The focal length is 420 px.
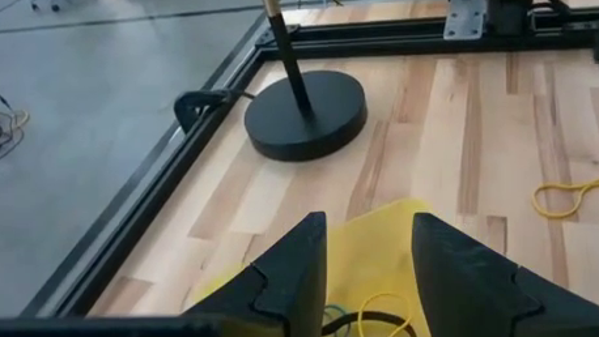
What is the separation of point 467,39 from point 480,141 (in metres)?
0.185

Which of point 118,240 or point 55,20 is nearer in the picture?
point 118,240

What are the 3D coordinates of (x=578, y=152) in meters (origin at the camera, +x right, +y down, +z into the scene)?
(0.271, -0.016, 0.389)

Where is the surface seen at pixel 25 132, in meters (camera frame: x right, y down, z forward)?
(-1.608, -0.215, 2.606)

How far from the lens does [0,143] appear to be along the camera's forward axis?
2587mm

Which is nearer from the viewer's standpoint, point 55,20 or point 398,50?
point 398,50

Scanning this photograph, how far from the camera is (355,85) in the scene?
52.2 centimetres

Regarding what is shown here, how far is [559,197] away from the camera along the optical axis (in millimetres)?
359

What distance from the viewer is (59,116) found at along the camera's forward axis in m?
2.639

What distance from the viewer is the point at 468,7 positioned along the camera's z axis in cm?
57.6

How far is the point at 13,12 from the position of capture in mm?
4588

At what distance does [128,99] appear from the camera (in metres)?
2.581

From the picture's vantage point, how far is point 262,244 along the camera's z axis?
415 mm

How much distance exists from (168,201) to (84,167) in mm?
1905

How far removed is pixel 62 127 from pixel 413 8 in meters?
2.421

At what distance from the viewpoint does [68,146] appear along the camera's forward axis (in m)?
2.358

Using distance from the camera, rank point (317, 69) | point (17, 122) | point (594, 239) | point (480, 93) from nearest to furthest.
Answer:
point (594, 239)
point (480, 93)
point (317, 69)
point (17, 122)

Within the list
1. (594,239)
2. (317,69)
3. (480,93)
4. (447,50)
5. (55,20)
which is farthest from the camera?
(55,20)

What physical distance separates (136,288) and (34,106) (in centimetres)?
290.7

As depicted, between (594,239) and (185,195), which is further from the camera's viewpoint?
(185,195)

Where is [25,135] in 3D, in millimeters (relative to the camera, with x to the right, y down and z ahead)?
(-1591, -197, 2578)

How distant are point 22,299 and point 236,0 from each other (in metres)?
2.552

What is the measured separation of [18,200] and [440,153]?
2244 mm
